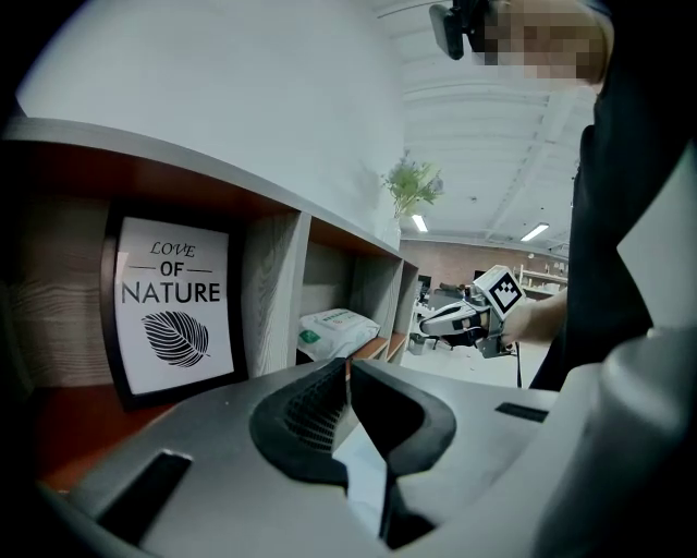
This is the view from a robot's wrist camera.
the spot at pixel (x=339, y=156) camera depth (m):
0.33
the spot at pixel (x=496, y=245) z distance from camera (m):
3.71
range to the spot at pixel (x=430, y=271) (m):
4.67
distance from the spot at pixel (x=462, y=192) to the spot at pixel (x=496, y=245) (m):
2.61
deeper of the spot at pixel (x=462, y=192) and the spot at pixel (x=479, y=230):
spot at pixel (x=479, y=230)
